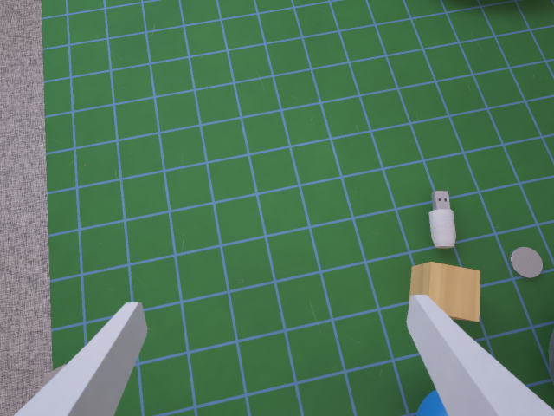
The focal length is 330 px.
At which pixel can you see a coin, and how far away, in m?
(525, 262), 0.196 m

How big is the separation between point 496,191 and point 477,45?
0.110m

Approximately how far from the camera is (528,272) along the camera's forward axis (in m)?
0.195

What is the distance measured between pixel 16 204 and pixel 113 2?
0.920 metres

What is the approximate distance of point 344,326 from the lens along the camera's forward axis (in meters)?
0.188

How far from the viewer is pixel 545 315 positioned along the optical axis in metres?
0.190

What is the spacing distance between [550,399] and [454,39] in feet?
0.765

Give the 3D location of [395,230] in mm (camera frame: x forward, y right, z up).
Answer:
(203, 72, -13)

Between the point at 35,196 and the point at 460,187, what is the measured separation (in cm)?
107.2

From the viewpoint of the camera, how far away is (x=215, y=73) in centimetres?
23.2

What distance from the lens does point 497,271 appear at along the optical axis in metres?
0.197

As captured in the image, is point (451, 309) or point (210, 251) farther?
point (210, 251)

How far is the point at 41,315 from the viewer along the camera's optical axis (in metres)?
0.850

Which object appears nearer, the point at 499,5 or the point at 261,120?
the point at 261,120

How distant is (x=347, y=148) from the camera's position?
217mm

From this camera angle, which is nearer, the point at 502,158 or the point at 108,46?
the point at 502,158

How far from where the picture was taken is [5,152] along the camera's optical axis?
97.0 cm

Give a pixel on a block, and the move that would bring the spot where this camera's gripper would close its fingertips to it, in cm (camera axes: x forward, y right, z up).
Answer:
(448, 289), offset (6.6, 8.7, -0.9)

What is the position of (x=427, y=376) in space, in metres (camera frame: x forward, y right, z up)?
(0.181, 0.082, -0.092)

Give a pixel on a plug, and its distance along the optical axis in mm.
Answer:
(441, 221), 193 mm
